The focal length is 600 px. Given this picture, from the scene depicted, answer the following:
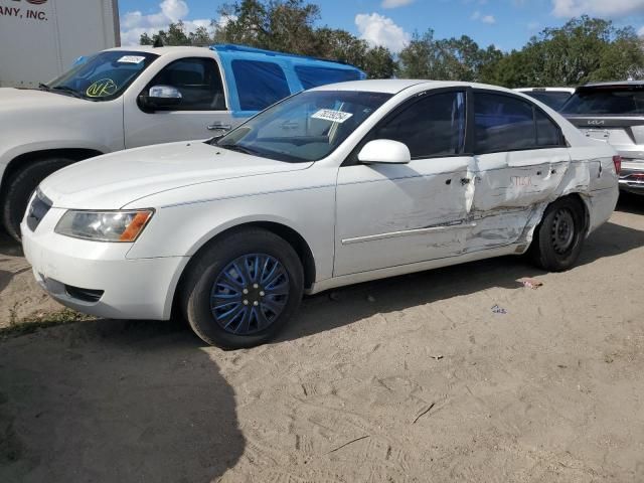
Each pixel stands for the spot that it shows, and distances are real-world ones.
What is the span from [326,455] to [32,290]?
2.79 metres

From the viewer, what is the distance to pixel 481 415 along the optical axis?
3.18 metres

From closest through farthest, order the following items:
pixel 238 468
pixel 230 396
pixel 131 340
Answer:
pixel 238 468
pixel 230 396
pixel 131 340

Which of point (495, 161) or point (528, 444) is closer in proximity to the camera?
point (528, 444)

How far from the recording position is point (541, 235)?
5.28m

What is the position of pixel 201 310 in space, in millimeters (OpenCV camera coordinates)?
(-696, 399, 3473)

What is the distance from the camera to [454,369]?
11.9 feet

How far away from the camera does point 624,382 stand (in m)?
3.62

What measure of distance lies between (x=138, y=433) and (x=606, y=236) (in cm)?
597

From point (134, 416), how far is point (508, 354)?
91.2 inches

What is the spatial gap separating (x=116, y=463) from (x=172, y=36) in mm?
46025

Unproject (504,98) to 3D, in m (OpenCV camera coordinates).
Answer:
(1.51, -1.19, 4.97)

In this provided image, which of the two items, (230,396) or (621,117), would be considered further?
(621,117)

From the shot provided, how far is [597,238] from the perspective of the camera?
6891 millimetres

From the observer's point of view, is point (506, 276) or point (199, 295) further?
point (506, 276)

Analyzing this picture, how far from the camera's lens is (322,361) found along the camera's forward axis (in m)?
3.63

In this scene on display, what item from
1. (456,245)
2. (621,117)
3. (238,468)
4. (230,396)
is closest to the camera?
(238,468)

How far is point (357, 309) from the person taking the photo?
4.46 m

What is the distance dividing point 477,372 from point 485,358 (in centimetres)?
21

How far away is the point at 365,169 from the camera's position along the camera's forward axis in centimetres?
398

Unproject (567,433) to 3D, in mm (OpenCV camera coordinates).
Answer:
(1248, 977, 3057)

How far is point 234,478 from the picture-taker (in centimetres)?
259

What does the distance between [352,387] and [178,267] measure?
3.90 ft
